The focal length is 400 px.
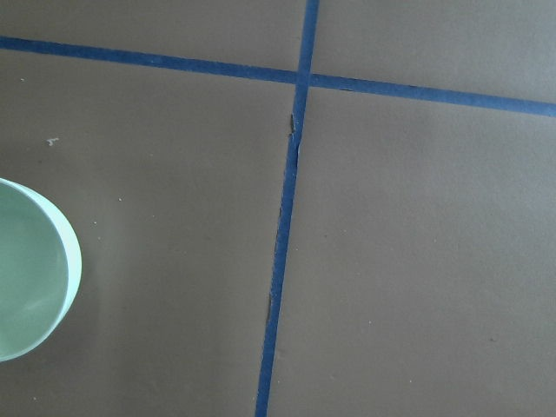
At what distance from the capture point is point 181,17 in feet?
1.048

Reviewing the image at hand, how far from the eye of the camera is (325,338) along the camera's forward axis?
0.337 m

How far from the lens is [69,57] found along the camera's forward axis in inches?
12.73

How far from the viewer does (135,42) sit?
322 mm

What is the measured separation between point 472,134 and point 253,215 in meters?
0.189

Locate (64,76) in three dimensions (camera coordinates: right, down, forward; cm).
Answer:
(-17.3, -10.6, 32.4)

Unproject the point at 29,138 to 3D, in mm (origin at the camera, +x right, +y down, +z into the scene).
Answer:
(-205, -56, 329)

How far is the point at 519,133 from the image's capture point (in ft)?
1.059

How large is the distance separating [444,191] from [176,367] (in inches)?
10.53

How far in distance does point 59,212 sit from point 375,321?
0.263 m

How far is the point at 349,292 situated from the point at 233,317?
0.100 metres

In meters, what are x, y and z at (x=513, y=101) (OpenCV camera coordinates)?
(0.188, -0.085, 0.321)

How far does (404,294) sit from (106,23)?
327mm

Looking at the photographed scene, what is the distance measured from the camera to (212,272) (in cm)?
33.5

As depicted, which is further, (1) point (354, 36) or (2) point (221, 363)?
(2) point (221, 363)

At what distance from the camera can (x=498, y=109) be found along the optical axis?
0.322 meters

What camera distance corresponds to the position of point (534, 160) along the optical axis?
12.77 inches

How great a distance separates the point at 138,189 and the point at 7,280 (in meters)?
0.130

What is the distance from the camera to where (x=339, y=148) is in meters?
0.326
